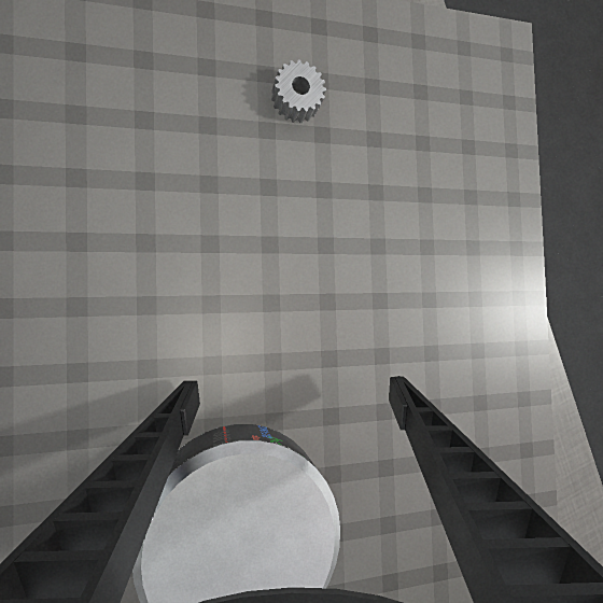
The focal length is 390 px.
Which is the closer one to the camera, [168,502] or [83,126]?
[168,502]

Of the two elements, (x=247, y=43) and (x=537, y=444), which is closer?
(x=247, y=43)

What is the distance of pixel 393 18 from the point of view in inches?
8.83

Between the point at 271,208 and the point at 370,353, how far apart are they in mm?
93

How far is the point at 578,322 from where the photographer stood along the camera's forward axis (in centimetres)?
124.3

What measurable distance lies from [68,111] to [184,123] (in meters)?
0.052

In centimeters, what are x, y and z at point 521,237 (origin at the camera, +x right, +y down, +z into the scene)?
(13.3, -3.9, 23.8)

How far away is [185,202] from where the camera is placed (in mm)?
193

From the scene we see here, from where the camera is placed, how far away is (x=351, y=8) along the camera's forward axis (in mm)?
218

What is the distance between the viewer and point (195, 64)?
0.647 ft

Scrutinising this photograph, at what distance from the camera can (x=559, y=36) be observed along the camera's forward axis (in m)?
1.276

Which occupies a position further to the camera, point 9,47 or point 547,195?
point 547,195

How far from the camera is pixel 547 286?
4.007ft

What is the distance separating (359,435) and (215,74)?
7.88 inches

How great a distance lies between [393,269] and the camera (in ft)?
0.713

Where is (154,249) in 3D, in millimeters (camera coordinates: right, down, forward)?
(-71, -25, 189)

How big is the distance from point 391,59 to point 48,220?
7.81 inches
